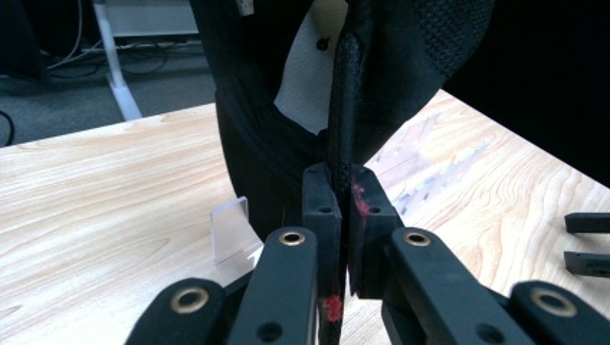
How much distance separates the camera from the spot at (15, 95)? In inches, please. Number only.
Answer:
51.4
Which lies at a shorter distance from the camera: the spot at (154, 223) or the spot at (59, 286)?
Answer:
spot at (59, 286)
From this vantage point, how far off is the spot at (216, 135)? In inches, please. Number only.
Answer:
14.5
Is the spot at (402, 255) more remote from the camera than the spot at (210, 276)? Reply YES or NO.
Answer:
NO
Give me the depth of the spot at (164, 269). In inches, please. Number only.
Answer:
9.5
